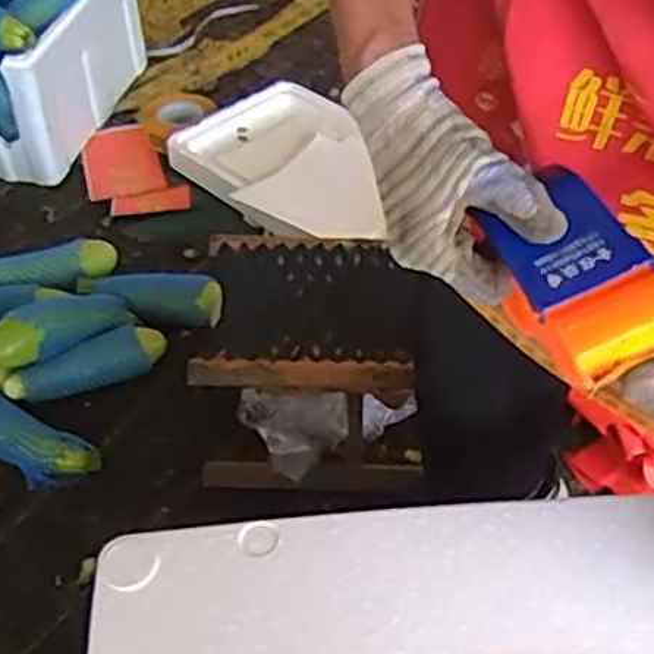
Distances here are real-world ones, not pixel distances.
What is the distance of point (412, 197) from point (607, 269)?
0.342ft

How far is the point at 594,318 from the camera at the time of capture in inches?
15.59

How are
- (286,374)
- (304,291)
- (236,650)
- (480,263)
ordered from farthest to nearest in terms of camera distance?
(304,291)
(286,374)
(236,650)
(480,263)

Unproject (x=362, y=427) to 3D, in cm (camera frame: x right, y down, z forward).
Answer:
(4.5, 12.7, 108.6)

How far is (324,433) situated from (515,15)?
0.672 metres

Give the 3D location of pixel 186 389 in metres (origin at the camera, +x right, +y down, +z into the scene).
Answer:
(-0.192, 0.086, 1.188)

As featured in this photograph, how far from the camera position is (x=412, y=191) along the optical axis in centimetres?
44.6

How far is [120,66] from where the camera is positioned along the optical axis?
1.623 meters

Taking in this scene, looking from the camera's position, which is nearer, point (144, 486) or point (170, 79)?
point (144, 486)

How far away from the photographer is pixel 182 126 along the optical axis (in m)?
1.510

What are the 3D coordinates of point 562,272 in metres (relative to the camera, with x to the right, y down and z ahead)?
(0.114, -0.027, 0.417)

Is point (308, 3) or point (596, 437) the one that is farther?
point (308, 3)

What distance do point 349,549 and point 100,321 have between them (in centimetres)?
66.0

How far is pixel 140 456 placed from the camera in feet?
3.663

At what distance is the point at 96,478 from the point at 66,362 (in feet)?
0.545

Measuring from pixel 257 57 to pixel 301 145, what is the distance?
34.7cm

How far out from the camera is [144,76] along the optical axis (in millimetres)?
1694

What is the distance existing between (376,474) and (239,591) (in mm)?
440

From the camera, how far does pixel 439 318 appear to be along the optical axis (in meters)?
0.754

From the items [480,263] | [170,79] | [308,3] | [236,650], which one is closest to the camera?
[480,263]

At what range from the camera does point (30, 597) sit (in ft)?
3.213

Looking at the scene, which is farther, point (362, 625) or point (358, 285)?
point (358, 285)

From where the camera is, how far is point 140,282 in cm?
128.1
